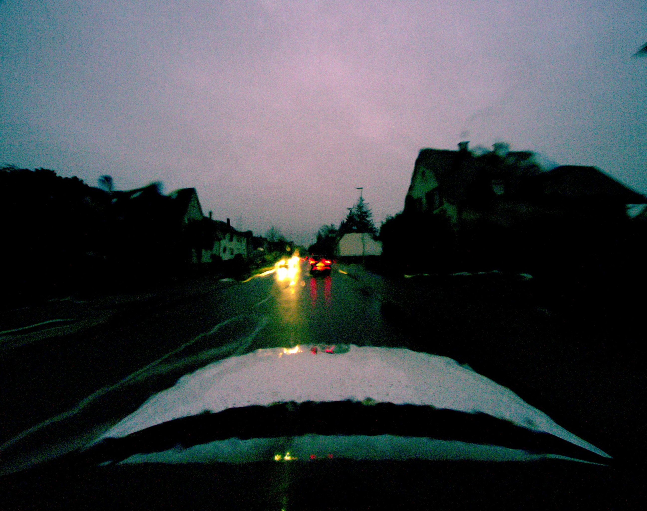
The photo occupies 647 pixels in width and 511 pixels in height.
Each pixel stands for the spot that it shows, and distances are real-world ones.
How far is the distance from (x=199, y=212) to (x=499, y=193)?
98.8ft

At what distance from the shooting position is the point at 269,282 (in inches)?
604

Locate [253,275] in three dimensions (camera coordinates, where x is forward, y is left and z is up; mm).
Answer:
(21018, 6421, -1830)

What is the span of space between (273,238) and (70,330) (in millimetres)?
64473

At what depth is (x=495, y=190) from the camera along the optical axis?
17.2 metres

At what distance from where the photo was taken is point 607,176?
21117 mm

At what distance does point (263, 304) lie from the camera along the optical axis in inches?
312

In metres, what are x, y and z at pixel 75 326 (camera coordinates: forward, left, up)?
(5.99, 6.26, -1.77)

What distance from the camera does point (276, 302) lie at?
8138 millimetres

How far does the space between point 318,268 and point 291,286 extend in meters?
6.78

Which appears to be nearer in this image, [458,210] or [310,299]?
[310,299]

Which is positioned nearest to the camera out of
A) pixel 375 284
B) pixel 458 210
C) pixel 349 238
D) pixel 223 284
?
pixel 375 284

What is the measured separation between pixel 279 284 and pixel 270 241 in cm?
5760

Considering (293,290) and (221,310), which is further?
(293,290)

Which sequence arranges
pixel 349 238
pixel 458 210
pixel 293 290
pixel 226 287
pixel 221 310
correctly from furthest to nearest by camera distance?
1. pixel 349 238
2. pixel 458 210
3. pixel 226 287
4. pixel 293 290
5. pixel 221 310

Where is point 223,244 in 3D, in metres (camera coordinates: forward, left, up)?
(47.92, 20.76, 1.87)

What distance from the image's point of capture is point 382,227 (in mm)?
16553

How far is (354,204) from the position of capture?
25.2 metres

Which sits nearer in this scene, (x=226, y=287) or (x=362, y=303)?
(x=362, y=303)

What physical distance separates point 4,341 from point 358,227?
60801 millimetres

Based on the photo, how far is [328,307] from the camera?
734 cm

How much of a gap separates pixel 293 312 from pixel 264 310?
2.80ft

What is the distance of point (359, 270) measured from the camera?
22.0 meters
